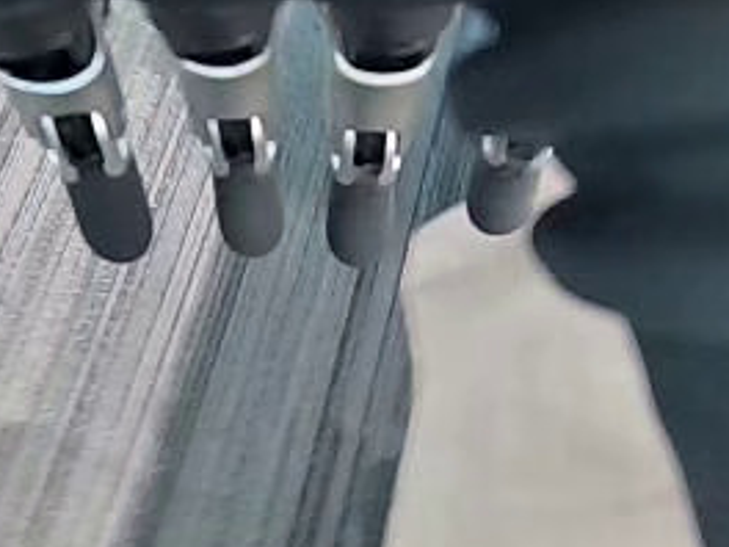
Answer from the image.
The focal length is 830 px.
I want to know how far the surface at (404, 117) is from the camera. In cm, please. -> ~15.1 centimetres
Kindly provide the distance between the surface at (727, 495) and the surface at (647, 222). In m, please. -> ~0.025 metres
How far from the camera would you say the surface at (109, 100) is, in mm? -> ~135 millimetres
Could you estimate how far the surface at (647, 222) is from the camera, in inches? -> ~2.5 inches
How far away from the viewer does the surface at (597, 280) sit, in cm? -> ~6.7 centimetres
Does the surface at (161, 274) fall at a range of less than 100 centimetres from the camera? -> yes
